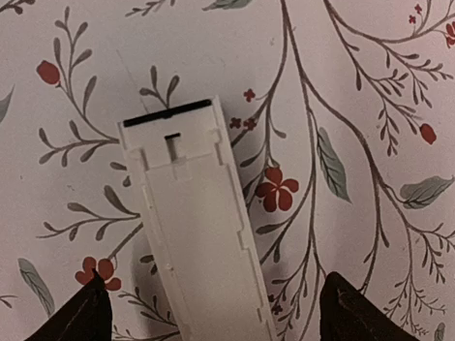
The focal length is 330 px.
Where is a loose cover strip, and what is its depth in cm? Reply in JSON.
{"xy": [190, 213], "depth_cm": 8.7}
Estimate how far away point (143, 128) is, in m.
0.087
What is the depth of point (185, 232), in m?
0.087
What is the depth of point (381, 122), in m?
0.112
